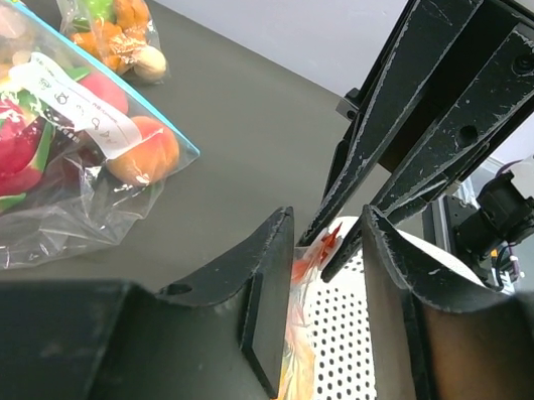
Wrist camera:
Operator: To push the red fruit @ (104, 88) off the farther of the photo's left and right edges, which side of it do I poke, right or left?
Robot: Left
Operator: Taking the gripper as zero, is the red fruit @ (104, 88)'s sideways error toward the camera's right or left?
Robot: Left
